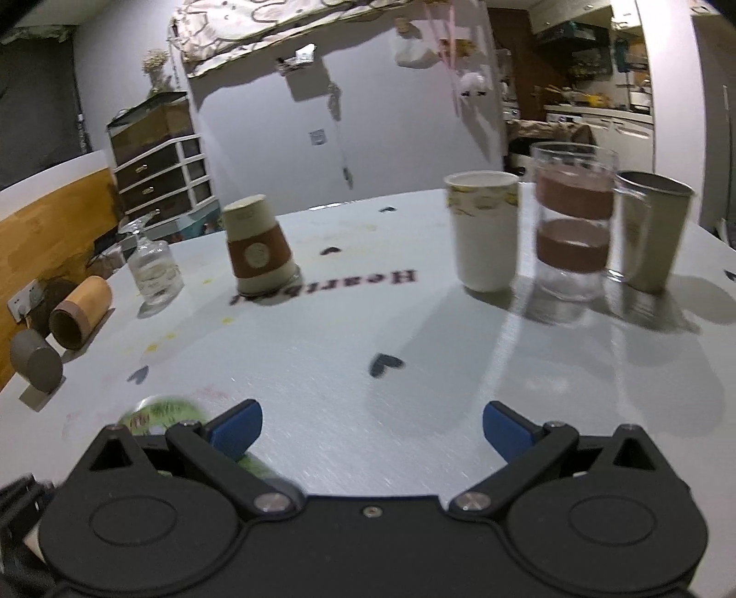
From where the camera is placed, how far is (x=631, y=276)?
24.8 centimetres

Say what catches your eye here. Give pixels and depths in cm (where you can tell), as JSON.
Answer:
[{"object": "green cup", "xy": [159, 414]}, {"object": "wooden cup", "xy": [81, 311], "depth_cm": 35.3}, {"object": "white paper cup", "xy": [483, 230], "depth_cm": 25.4}, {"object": "metal tumbler", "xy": [653, 230], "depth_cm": 20.3}, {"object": "glass bottle", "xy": [154, 272]}, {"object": "glass cup", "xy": [573, 226]}]

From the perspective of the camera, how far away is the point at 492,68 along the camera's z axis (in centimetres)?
89.9

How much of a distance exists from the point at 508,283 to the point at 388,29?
1.098 m

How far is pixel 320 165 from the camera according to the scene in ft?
3.769

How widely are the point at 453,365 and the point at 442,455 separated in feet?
0.240

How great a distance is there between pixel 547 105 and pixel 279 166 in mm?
2640

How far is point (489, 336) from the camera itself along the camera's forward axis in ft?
0.812

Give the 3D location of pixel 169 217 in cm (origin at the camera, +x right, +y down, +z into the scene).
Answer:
(-74.2, -36.8, 103.9)

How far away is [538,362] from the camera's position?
0.704 feet

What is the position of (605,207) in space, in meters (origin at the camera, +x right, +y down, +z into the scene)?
(0.177, -0.087, 0.210)

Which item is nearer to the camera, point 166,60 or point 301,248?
point 301,248

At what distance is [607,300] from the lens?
0.827 ft

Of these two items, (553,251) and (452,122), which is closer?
(553,251)

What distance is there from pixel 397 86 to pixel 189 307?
1016 mm

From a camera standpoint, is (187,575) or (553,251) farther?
(553,251)

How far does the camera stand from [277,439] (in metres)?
0.201

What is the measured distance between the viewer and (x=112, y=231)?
1137mm
